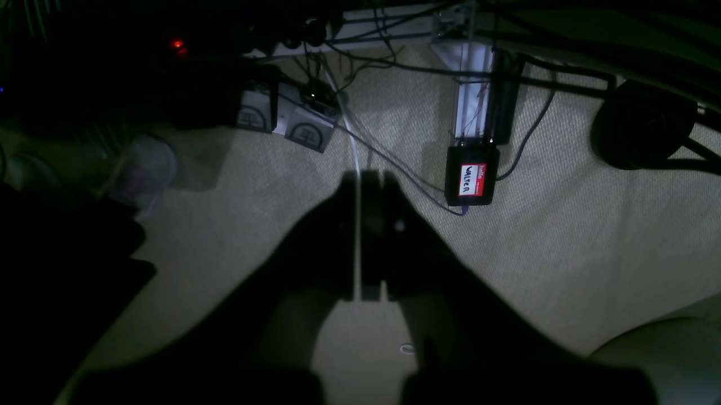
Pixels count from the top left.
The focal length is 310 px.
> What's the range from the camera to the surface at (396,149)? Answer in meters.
0.682
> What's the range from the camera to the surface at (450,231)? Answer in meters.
0.793
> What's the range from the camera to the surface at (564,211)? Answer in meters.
0.744
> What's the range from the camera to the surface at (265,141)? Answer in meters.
0.676
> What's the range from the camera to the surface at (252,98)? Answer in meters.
0.592
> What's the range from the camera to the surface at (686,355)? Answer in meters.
0.801
